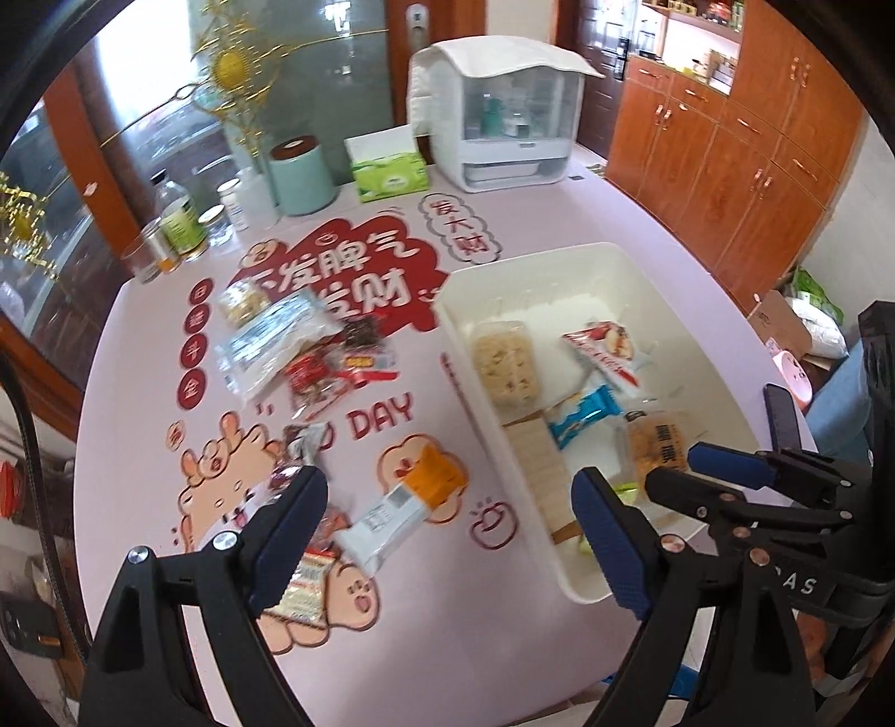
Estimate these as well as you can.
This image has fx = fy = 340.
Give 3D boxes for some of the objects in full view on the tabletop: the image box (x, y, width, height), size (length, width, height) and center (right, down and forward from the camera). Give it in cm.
- orange and white snack: [334, 444, 131, 133]; [12.7, 4.5, 2.0]; [-4.1, 13.1, 28.4] cm
- red snack packet: [285, 351, 47, 40]; [4.5, 3.5, 3.1]; [-15.0, 1.2, 35.5] cm
- white plastic packet: [216, 288, 127, 115]; [14.8, 10.4, 4.4]; [-20.4, -2.3, 37.1] cm

